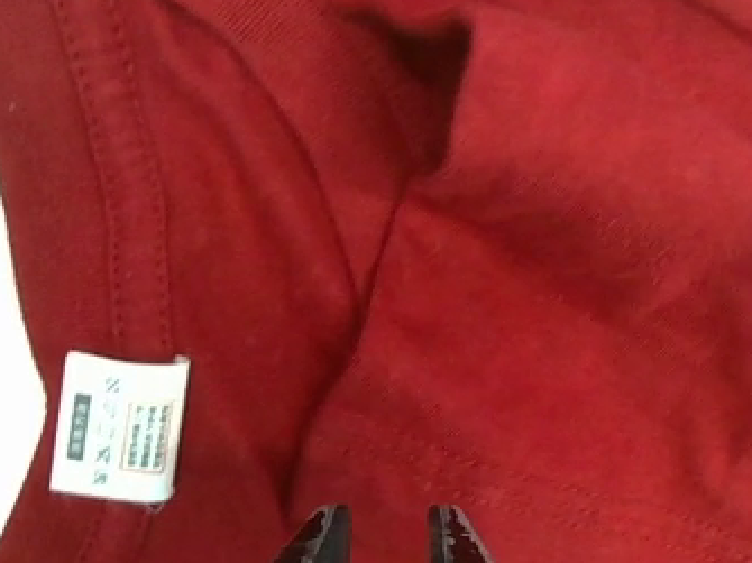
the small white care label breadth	0.8 inches
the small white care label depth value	6.2 inches
